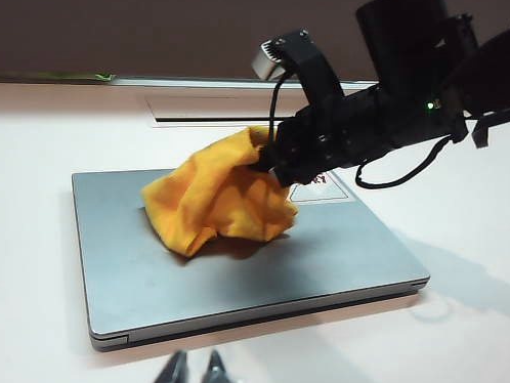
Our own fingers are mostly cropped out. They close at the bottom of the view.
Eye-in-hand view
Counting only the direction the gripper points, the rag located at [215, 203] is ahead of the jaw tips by 30.6 centimetres.
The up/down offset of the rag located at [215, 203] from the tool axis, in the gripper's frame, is 14.7 centimetres down.
